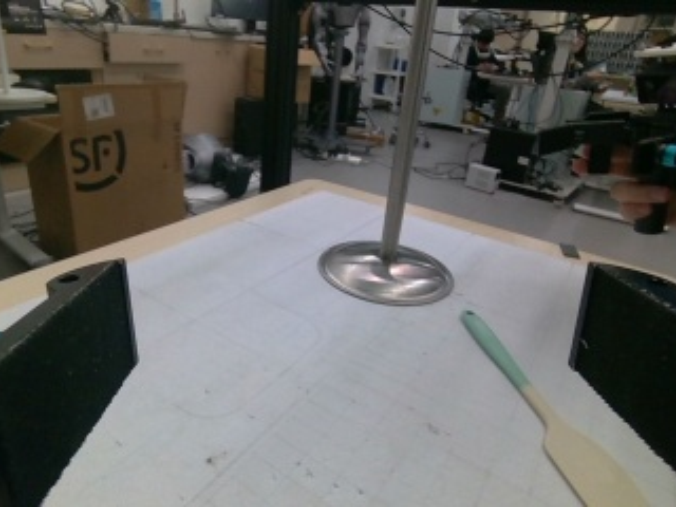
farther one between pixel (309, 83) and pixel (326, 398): Pixel (309, 83).
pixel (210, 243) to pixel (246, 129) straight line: 2887 mm.
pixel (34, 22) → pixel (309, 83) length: 2357 mm.
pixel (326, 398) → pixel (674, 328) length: 285 mm.
